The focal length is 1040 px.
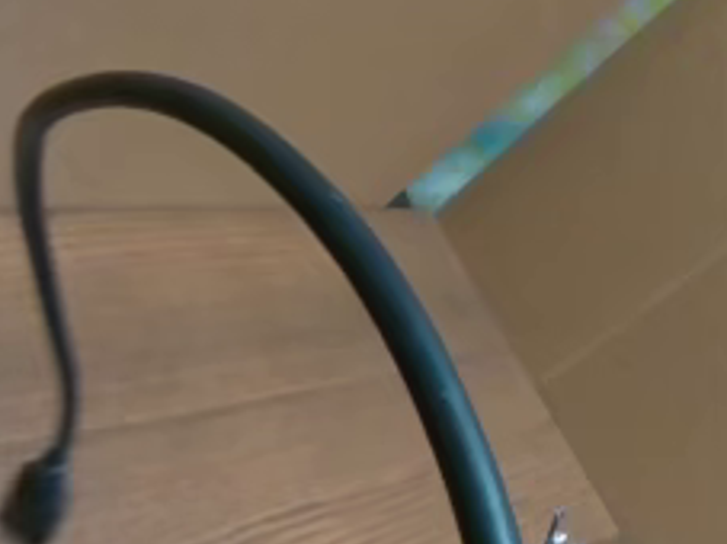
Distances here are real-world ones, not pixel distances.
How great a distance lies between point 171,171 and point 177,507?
0.825 ft

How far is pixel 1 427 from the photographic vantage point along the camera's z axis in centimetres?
64.5

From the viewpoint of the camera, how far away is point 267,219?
36.09 inches

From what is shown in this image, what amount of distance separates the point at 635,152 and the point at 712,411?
0.250 metres

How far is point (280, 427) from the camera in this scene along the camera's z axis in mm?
782

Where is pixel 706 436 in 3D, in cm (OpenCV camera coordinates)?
(31.2, 15.1, 91.7)

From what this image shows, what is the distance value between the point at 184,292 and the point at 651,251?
422 millimetres

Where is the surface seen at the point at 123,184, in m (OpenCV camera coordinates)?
(-0.169, -0.064, 0.787)

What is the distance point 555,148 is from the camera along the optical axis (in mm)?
1003

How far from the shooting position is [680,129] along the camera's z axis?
3.003 feet

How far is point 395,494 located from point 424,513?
0.030 metres

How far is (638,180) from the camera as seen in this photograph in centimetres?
94.6

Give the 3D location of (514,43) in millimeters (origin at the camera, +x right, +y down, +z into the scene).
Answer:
(129, -194, 871)

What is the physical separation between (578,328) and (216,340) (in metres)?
0.375

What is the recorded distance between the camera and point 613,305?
97.1 cm

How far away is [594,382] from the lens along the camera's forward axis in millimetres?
989

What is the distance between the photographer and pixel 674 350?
0.933 metres
